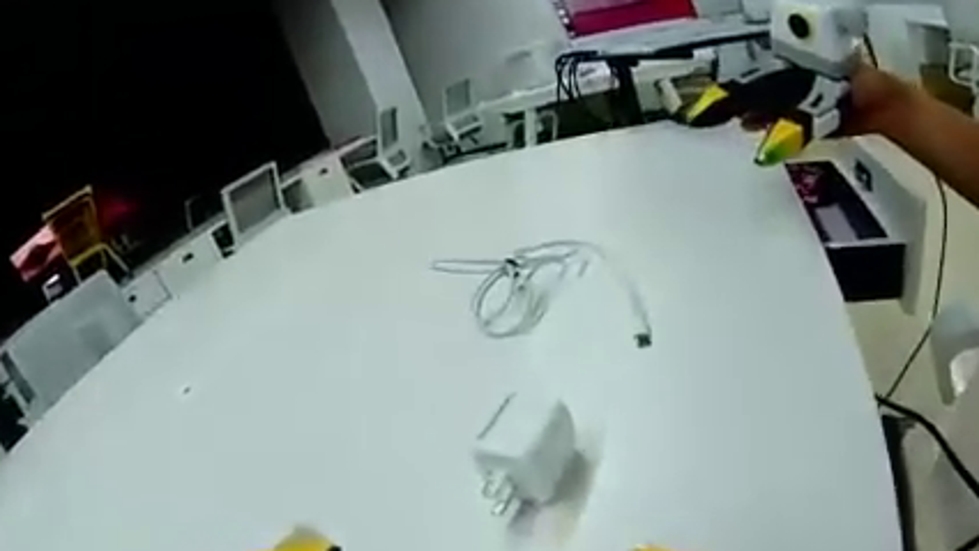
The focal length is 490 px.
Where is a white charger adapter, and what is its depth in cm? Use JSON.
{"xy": [524, 443], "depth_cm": 20.4}
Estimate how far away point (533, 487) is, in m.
0.209
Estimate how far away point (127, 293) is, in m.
1.920
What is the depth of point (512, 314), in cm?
37.7
